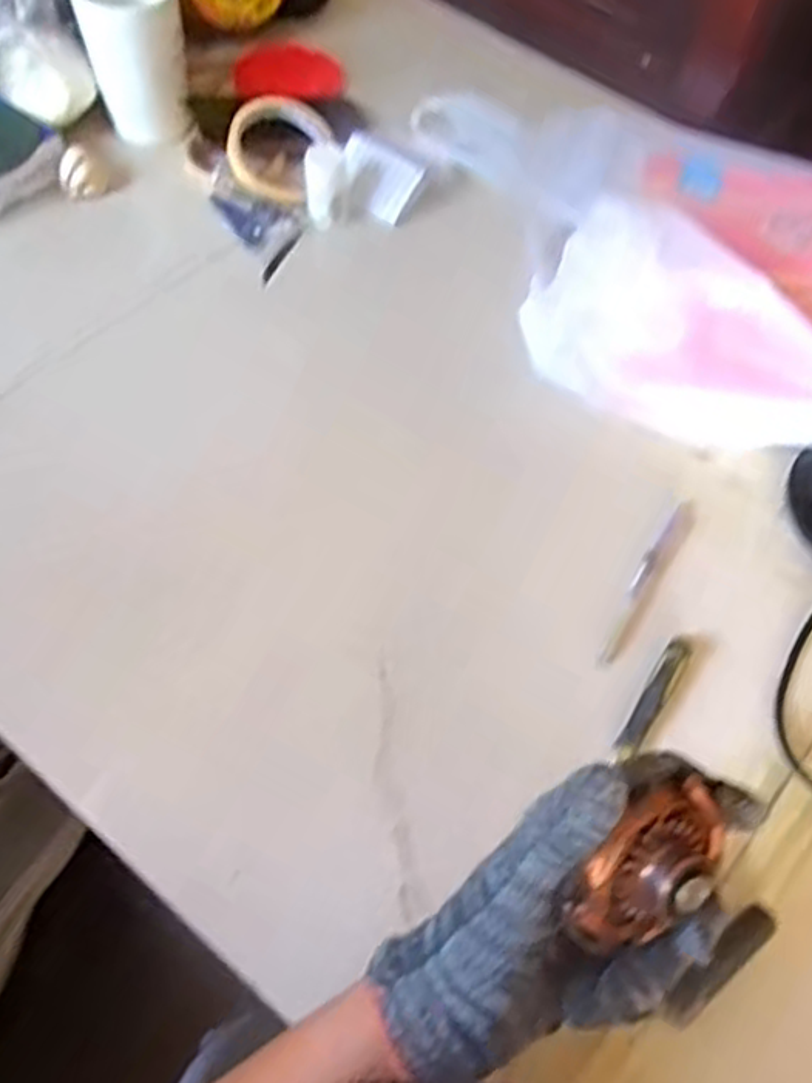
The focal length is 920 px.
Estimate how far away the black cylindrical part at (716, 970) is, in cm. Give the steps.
Endpoints: (768, 910), (665, 1020)
Physical size ≈ 7.9 cm
Size in pixels = √((768 − 665)² + (1020 − 910)²) = 151 px
Depth = focal length × physical size / size in pixels = 920 × 7.9 / 151 = 48.1 cm
